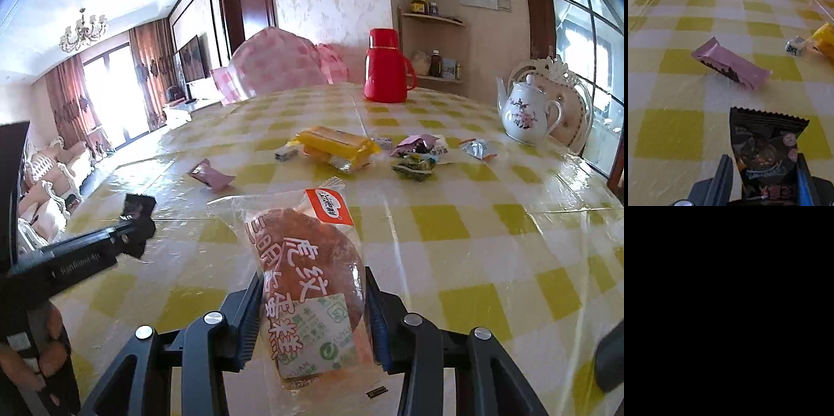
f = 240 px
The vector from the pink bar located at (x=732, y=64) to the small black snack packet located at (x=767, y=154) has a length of 153 mm.
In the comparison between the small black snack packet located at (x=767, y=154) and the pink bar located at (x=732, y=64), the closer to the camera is the small black snack packet.
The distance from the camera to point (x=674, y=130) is 205 mm.
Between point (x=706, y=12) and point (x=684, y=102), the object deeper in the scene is point (x=706, y=12).
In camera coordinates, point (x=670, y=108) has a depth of 225 mm.
